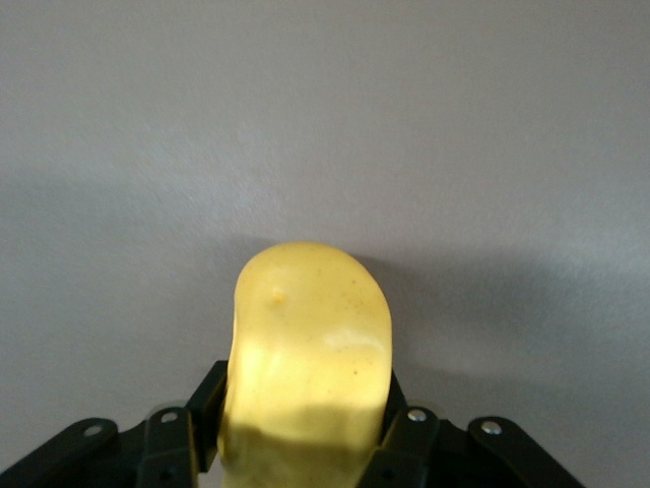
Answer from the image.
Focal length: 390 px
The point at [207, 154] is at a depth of 16.3 centimeters.
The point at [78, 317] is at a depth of 16.9 centimeters.
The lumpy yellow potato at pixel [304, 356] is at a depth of 12.0 centimeters.
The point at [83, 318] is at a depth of 16.8 centimeters.
